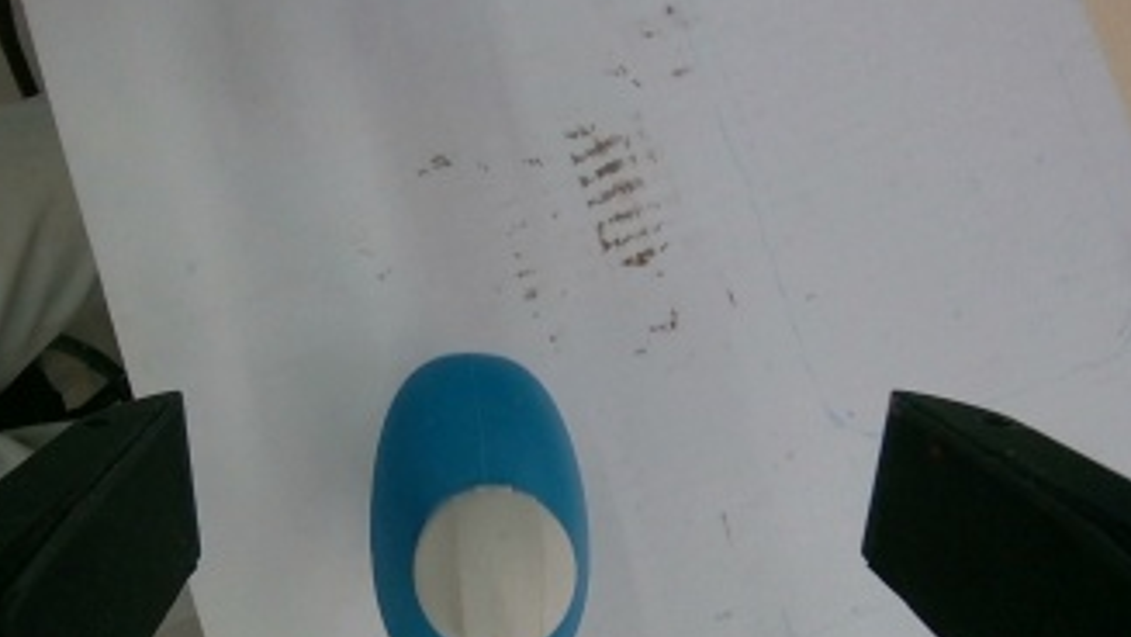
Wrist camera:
Is the white cap located at (492, 576) narrower than a width of 2 centimeters? Yes or no? No.
In the camera's frame, what displacement brings the bottle located at (479, 514) to where the white cap located at (492, 576) is? Give left/right, up/down and forward/back. 0.2 centimeters to the right, 1.1 centimeters down, 0.7 centimeters back.
